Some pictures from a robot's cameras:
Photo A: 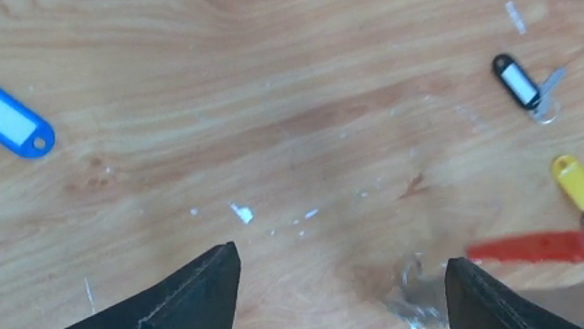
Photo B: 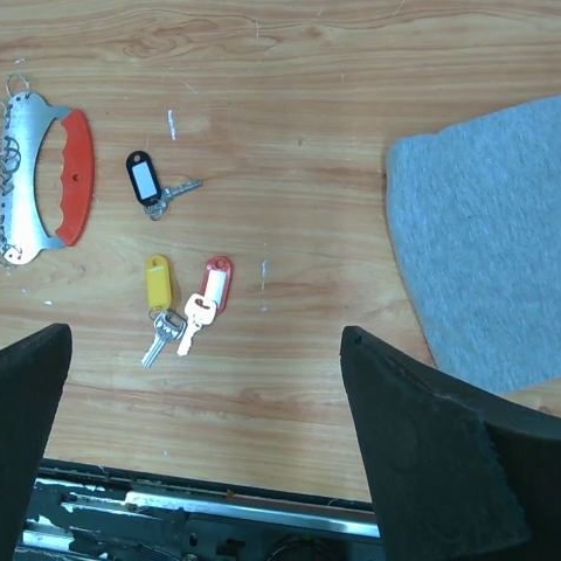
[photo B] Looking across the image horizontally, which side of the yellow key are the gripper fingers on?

Right.

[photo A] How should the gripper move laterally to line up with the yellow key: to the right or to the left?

Right.

